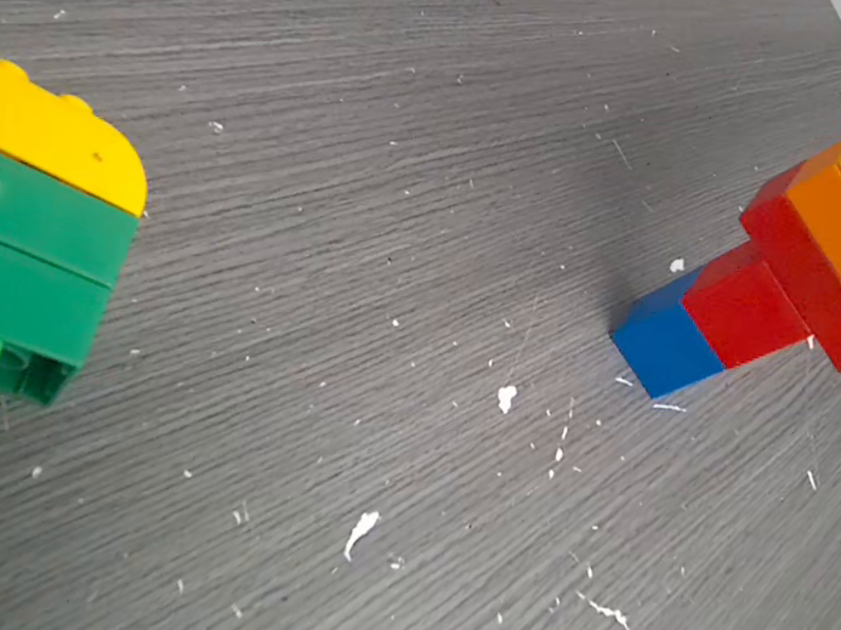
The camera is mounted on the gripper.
the lego seen at <736, 302> est. width: 1.4 inches
depth to the lego seen at <736, 302>: 11.7 inches
